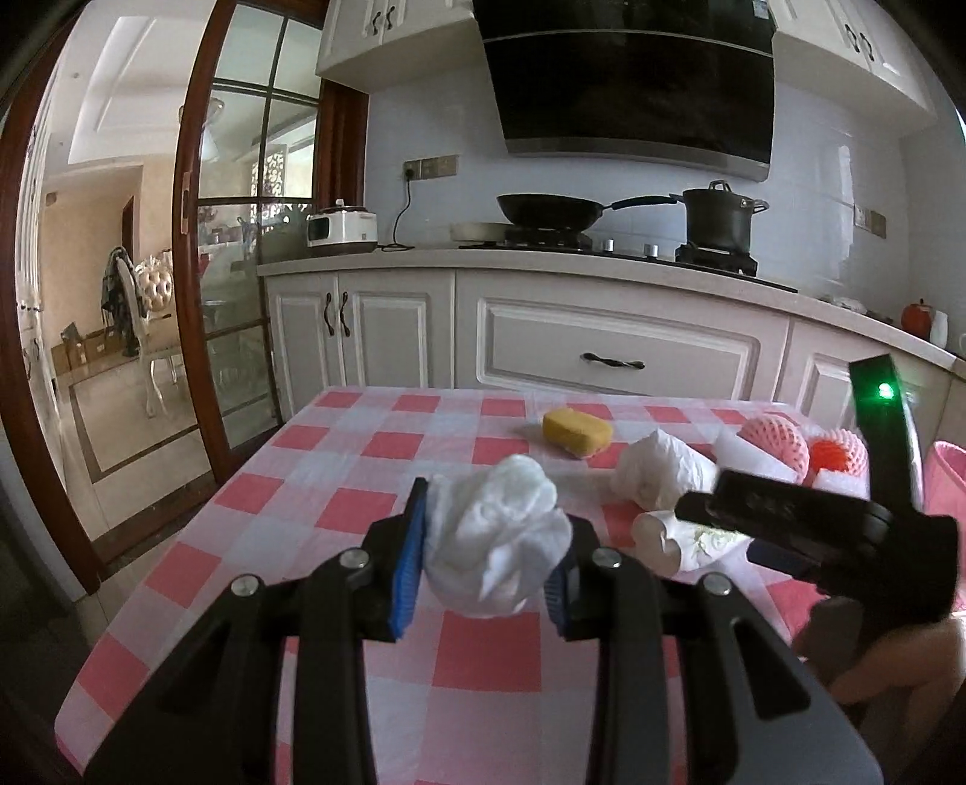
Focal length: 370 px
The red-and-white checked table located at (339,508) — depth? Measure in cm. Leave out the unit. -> 29
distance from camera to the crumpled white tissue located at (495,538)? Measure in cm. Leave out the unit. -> 9
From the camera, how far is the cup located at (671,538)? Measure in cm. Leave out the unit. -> 20
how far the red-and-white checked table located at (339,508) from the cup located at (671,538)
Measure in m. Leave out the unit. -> 0.26
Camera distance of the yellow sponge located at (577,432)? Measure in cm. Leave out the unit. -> 36
